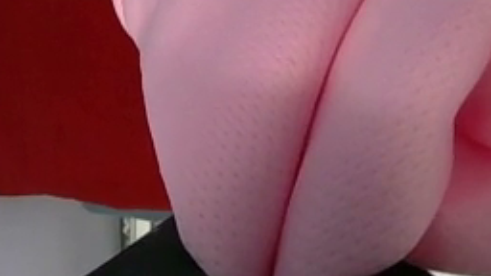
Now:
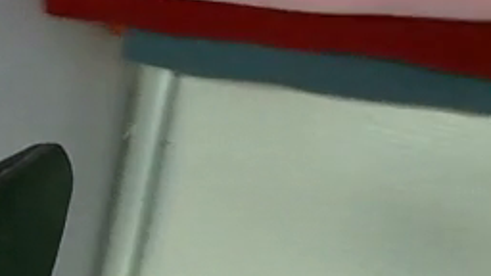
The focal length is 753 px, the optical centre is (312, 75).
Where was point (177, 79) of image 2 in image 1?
hidden
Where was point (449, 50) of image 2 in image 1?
hidden
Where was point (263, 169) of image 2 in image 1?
out of view
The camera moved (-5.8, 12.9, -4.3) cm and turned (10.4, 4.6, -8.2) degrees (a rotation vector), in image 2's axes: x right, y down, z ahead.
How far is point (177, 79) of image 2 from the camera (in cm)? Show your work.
In image 1: hidden, so can't triangulate
Depth by eye: about 45.5 cm
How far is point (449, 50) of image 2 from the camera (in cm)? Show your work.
In image 1: hidden, so can't triangulate
Depth by eye: about 33.3 cm
